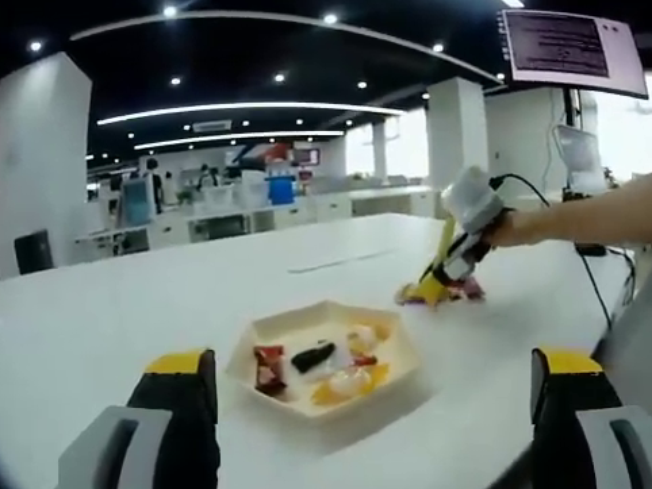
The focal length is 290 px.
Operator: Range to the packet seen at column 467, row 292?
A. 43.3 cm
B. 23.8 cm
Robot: A
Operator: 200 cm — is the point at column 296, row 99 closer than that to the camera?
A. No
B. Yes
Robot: A
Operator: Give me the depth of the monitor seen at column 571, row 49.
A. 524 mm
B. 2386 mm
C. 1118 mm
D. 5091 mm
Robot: A
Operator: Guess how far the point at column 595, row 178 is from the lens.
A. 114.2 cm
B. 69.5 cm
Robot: B
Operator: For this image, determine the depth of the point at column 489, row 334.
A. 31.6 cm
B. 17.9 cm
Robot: A
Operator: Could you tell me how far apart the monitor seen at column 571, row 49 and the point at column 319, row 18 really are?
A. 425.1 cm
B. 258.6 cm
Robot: B
